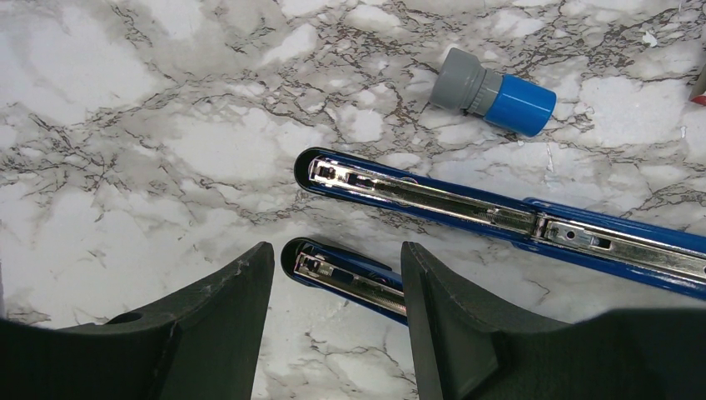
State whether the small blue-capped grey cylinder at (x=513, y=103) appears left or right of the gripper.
right
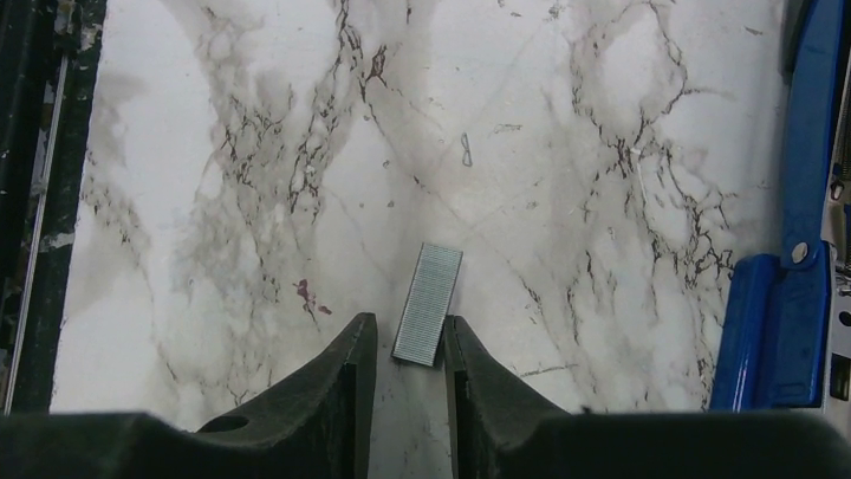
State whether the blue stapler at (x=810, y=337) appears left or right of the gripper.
right
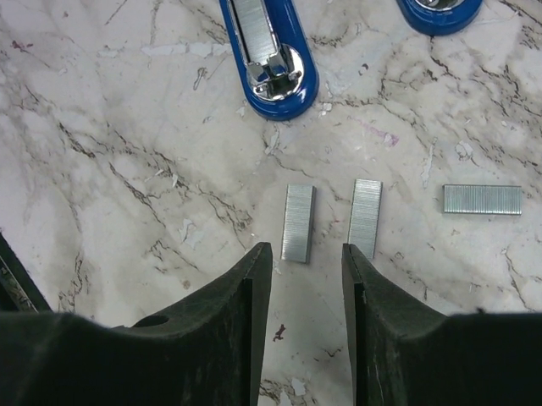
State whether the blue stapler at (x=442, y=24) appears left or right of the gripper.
right
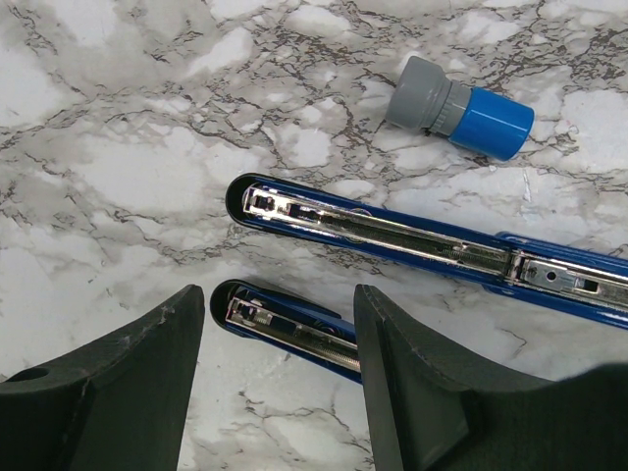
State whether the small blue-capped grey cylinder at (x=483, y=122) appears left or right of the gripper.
right
